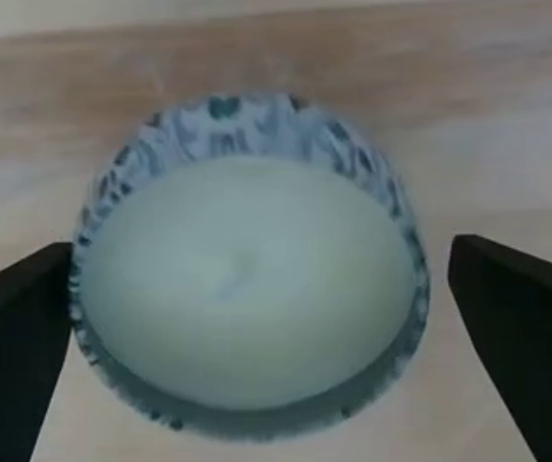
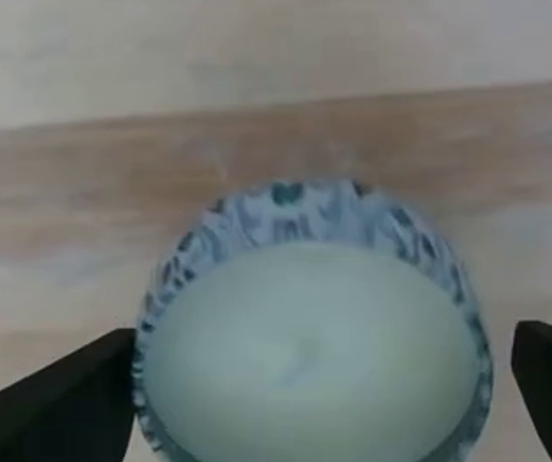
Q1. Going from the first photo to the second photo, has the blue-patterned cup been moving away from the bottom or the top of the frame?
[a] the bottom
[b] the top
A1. b

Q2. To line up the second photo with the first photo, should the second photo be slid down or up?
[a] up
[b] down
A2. a

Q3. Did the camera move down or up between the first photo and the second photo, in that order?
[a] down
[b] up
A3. b

